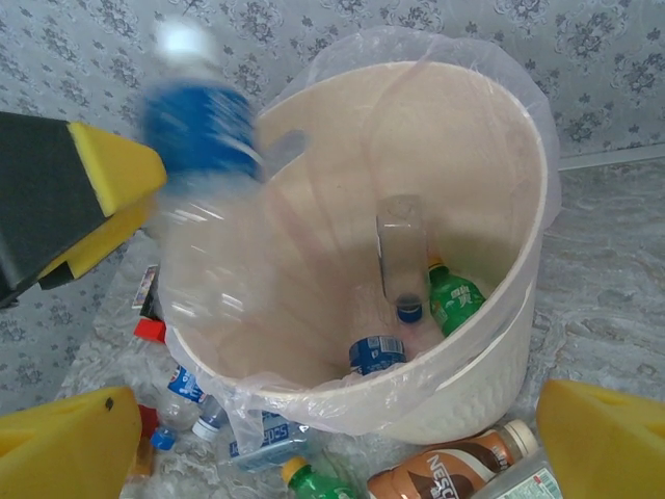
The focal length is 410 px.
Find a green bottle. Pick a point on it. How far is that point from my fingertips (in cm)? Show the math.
Where the fingertips would meet: at (338, 403), depth ~ 9.3 cm
Green bottle: at (452, 296), depth ~ 44.9 cm
Forward = object depth - fingertip depth = 44.9 - 9.3 = 35.6 cm
Right of the fingertips ~ 13.0 cm
Down from the fingertips ~ 1.6 cm
Distance = sqrt(forward**2 + right**2 + down**2) = sqrt(35.6**2 + 13.0**2 + 1.6**2) = 37.9 cm
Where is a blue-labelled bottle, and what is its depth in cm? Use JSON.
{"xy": [377, 351], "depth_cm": 44.1}
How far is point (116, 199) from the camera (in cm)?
14.5
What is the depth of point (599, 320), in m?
0.430
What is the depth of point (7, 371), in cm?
70.3
